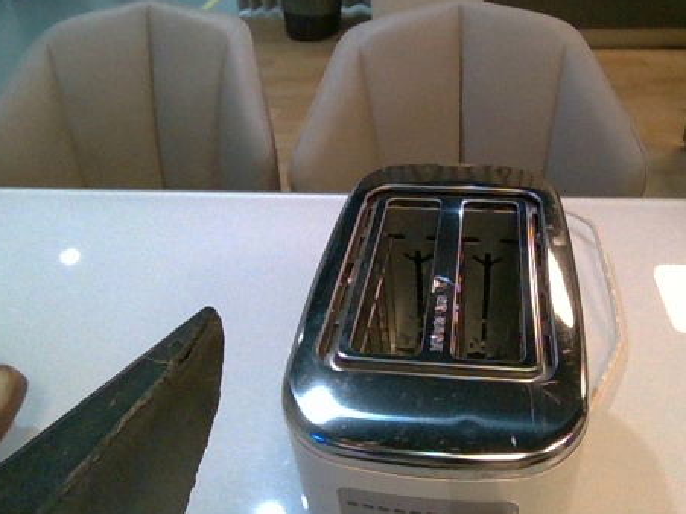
Query: Is the toaster at (437, 379) less than 400 mm from the gripper's fingertips?
Result: Yes
